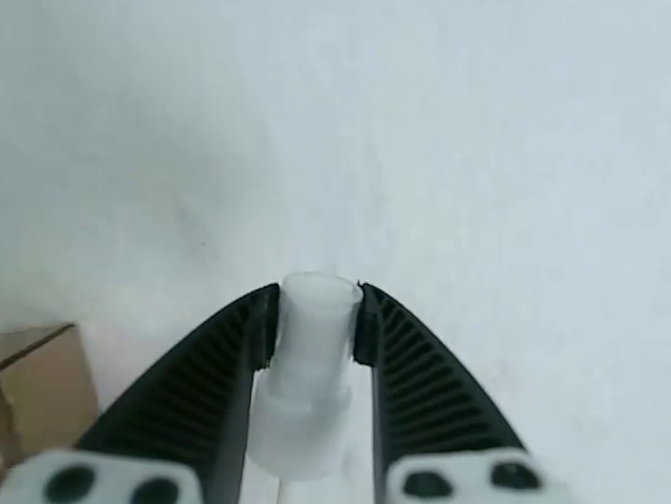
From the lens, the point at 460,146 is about 19.6 cm away.
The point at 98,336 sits 20.9 cm from the camera.
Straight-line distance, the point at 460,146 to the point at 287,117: 6.5 cm.
